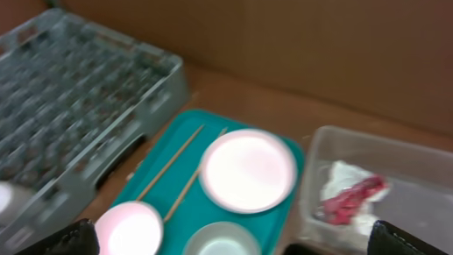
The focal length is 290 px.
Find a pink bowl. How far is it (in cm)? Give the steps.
Position in the image: (248, 164)
Endpoints: (201, 171), (295, 171)
Apparent span = 295 − 201 = 94 px
Actual span ≈ 18.5 cm
Distance = focal length × actual span ÷ apparent span = 290 × 18.5 ÷ 94 = 57.1 cm
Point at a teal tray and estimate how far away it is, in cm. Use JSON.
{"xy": [197, 212], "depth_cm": 53.0}
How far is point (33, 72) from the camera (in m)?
0.758
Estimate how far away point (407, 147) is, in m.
0.483
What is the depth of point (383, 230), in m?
0.087
